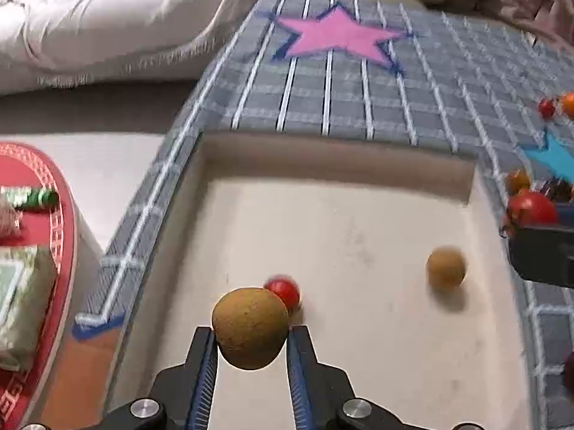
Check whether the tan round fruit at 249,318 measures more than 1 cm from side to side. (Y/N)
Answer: Y
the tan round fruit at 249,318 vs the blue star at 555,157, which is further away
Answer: The blue star is further.
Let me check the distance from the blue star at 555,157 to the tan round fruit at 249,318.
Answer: Approximately 36.9 cm.
